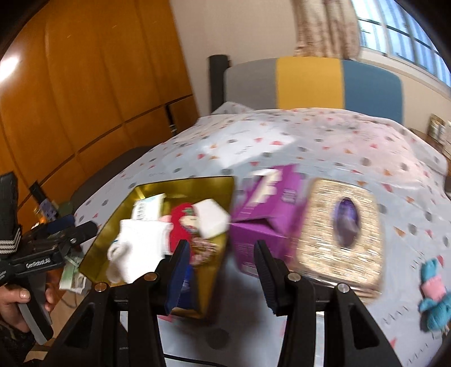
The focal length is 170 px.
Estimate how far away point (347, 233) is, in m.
0.149
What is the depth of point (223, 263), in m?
0.265
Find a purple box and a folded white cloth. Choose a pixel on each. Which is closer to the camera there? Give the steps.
Purple box: pixel (268, 203), depth ≈ 16.0 cm
Folded white cloth: pixel (141, 243), depth ≈ 25.1 cm
Depths: 16.0 < 25.1
Closer to the camera: purple box
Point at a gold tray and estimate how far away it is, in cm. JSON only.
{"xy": [183, 181], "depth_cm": 39.1}
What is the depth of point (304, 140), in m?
0.556
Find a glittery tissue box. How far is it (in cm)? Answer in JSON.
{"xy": [338, 226], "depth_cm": 15.9}
